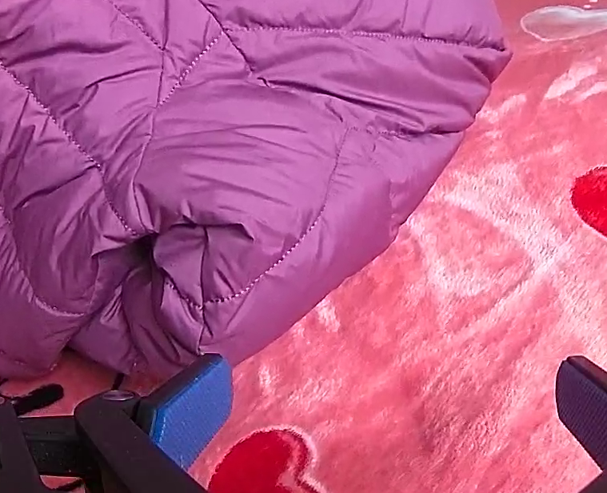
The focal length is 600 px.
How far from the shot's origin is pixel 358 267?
0.829 ft

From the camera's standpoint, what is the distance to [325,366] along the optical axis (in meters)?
0.226

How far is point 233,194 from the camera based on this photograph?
0.202 m

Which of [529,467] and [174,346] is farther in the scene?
[174,346]

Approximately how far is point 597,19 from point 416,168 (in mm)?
273

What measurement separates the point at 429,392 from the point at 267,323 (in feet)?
0.215

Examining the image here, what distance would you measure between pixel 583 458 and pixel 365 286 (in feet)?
0.379

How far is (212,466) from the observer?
21.0 cm

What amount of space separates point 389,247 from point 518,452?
0.369 ft

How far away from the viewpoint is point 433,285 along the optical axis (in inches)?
9.43

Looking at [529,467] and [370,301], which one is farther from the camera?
[370,301]

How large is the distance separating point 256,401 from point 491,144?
180 millimetres

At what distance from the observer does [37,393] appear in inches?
10.57

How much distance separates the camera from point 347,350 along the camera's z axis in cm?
22.9

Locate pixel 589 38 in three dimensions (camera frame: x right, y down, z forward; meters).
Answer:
(0.203, -0.153, 0.380)

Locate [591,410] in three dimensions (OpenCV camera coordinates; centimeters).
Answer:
(5.5, 3.3, 10.4)

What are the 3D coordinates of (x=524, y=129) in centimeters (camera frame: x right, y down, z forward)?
(11.8, -6.4, 30.5)

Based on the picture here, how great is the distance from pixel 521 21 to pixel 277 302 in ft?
1.138

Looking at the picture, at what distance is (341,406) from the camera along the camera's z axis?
0.212 metres

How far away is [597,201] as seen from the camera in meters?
0.250
